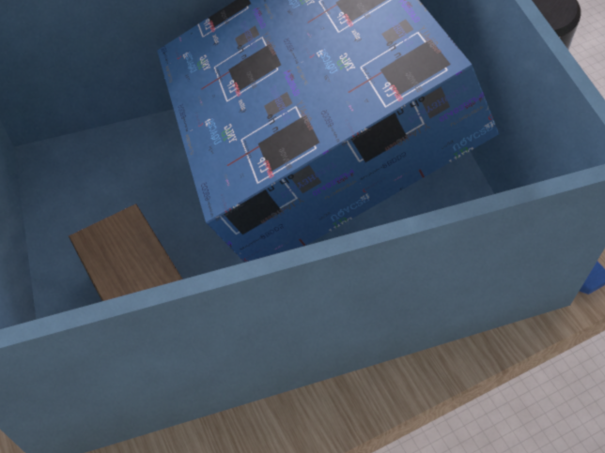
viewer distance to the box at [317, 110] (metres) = 0.45
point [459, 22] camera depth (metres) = 0.60
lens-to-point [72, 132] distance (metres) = 0.67
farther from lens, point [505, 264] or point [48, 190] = point [48, 190]
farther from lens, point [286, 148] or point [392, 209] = point [392, 209]
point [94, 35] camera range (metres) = 0.59
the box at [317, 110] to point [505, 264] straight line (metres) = 0.15
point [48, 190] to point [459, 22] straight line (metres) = 0.37
